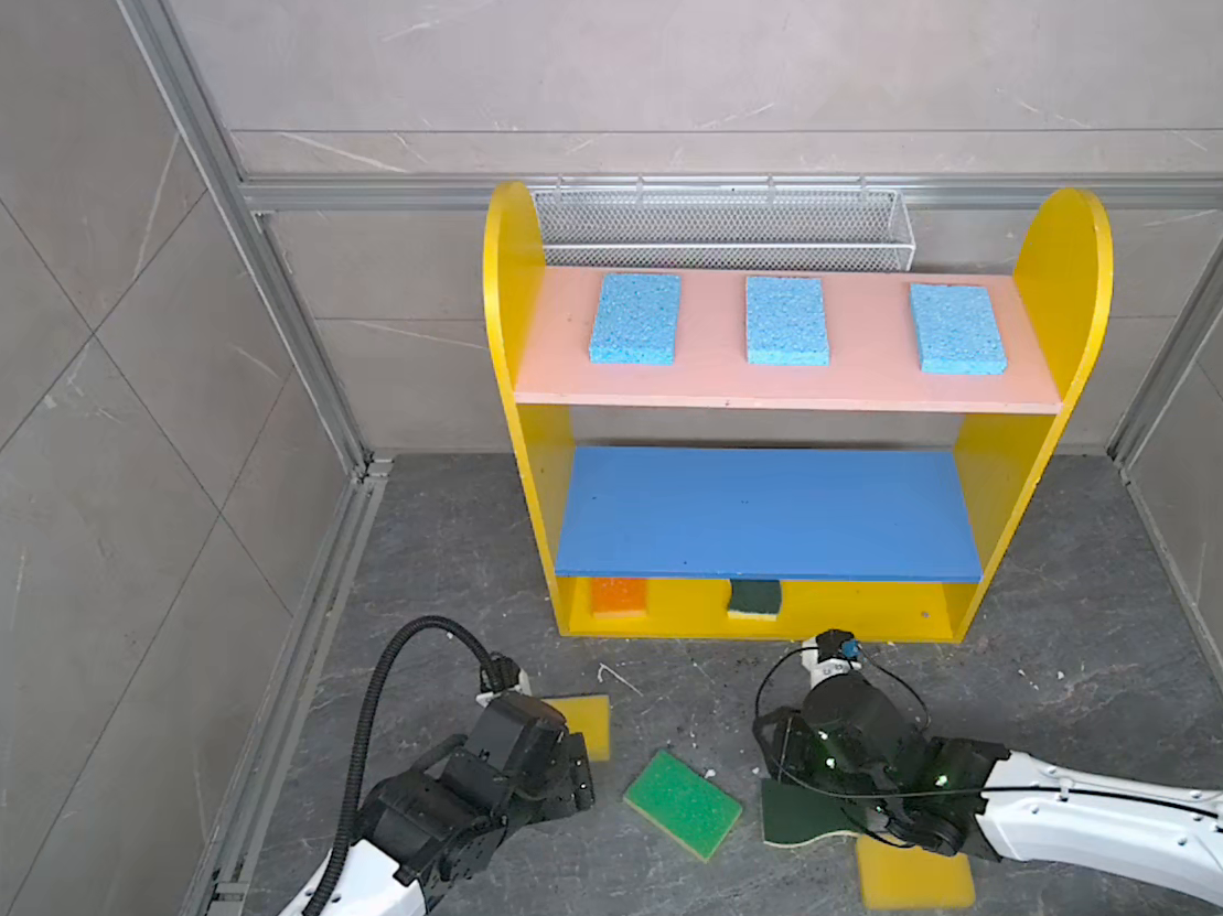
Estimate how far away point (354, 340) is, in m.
1.081
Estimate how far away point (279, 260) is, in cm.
100.0
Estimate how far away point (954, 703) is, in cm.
96.8
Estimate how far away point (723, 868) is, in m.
0.849
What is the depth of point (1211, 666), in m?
1.059
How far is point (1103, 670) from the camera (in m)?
0.999
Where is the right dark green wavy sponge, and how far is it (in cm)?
(748, 594), 102.9 cm
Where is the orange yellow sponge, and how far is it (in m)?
(613, 595), 1.043 m
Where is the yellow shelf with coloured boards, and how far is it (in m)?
(862, 445), 1.265 m
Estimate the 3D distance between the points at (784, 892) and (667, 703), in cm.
24.9
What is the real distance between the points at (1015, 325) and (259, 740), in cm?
98.7
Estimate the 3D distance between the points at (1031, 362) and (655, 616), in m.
0.535
